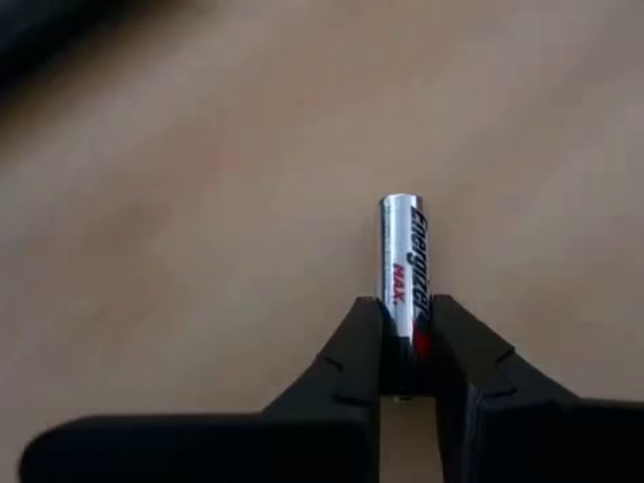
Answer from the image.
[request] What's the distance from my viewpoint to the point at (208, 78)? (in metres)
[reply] about 0.142 metres
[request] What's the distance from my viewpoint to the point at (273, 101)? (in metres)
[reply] about 0.136 metres
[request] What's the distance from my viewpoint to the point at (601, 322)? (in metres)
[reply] about 0.102 metres
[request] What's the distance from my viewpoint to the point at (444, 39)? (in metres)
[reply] about 0.135 metres
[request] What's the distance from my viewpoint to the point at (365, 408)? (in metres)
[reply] about 0.058 metres
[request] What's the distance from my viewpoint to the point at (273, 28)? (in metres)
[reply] about 0.145 metres
